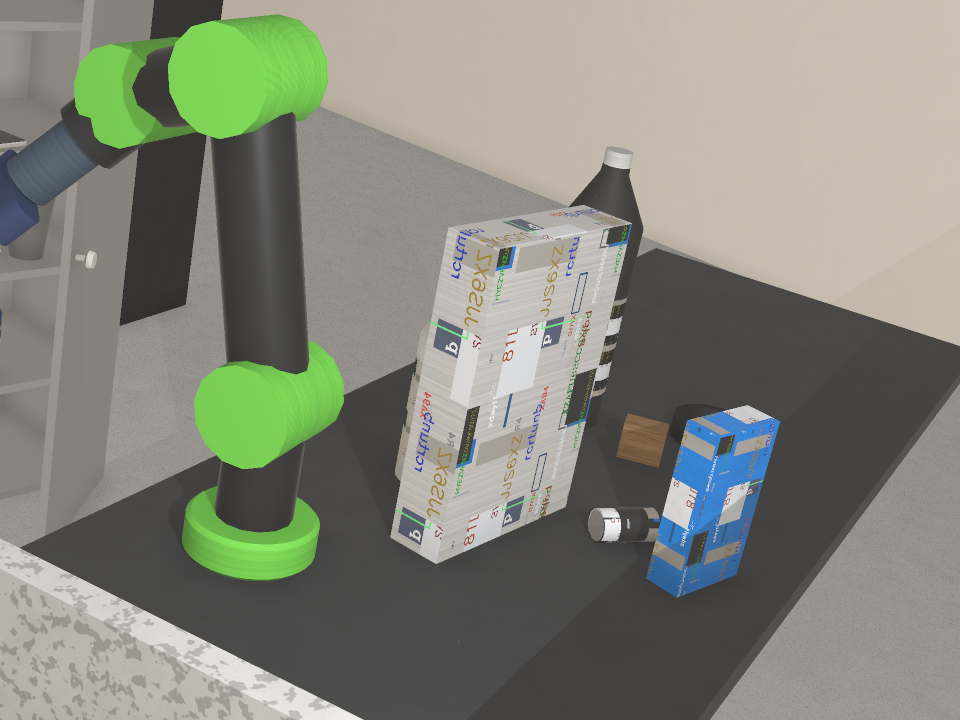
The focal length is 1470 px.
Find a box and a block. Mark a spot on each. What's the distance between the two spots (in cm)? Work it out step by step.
Box: at (711, 499), depth ≈ 130.0 cm
Block: at (642, 440), depth ≈ 158.4 cm
Gap across the image ≈ 4.7 cm
Depth gap = 158.4 − 130.0 = 28.4 cm
Distance = √(gap across the image² + depth gap²) = √(4.7² + 28.4²) = 28.8 cm
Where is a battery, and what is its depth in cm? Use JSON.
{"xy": [623, 524], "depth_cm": 138.8}
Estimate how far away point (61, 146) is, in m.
1.272
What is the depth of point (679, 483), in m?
1.307
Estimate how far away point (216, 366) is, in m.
3.261
